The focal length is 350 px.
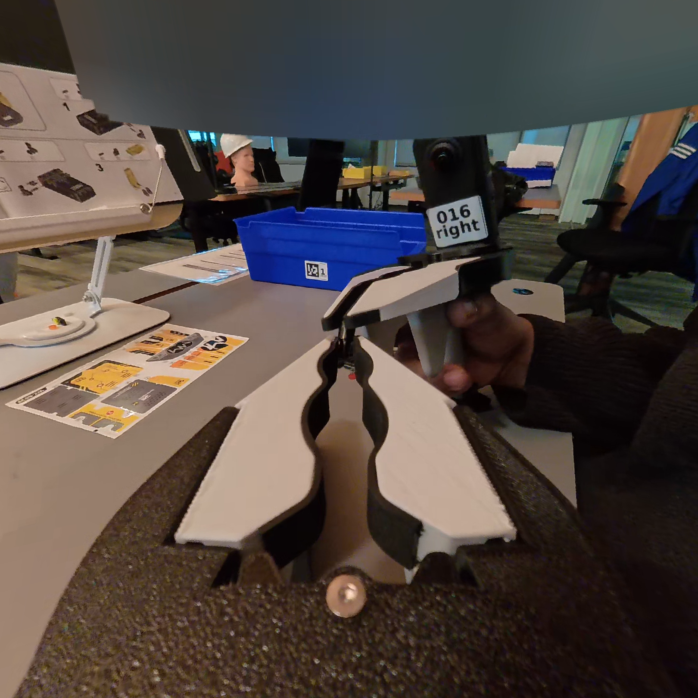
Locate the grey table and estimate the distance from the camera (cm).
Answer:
(3, 475), 23.6 cm

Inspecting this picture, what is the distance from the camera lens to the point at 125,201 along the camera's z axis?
15.63 inches

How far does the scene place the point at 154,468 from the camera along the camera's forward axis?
243 millimetres

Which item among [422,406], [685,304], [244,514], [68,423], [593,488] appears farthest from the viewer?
[685,304]

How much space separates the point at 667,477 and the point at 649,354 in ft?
0.38

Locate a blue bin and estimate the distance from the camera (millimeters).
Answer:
(329, 247), 558 millimeters

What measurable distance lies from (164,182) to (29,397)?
0.28 metres

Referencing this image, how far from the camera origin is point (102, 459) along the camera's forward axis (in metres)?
0.25

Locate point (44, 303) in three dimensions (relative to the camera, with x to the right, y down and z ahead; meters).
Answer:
(-0.459, -0.066, 0.532)

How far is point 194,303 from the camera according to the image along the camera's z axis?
542 millimetres

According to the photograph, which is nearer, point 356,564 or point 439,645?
point 439,645

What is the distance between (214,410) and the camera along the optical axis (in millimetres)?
304

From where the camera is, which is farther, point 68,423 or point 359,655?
point 68,423

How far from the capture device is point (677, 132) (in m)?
2.10

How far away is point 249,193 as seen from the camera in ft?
7.52

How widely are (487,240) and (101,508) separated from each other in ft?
1.04

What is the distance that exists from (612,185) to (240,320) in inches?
105.92

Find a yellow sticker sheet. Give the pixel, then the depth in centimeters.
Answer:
[128,377], 35.2 centimeters

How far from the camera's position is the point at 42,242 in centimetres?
33.1

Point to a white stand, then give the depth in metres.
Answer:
(31, 335), 0.404 metres

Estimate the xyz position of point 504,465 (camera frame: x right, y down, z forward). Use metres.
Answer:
(0.035, 0.027, 0.076)
